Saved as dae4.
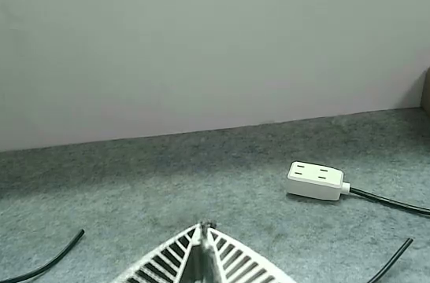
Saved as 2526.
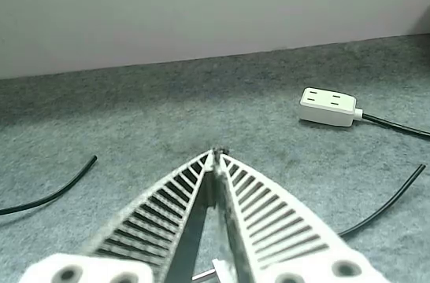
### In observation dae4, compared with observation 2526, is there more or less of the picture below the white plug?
less

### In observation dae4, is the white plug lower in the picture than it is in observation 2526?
yes

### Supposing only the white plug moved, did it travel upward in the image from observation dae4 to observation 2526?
yes

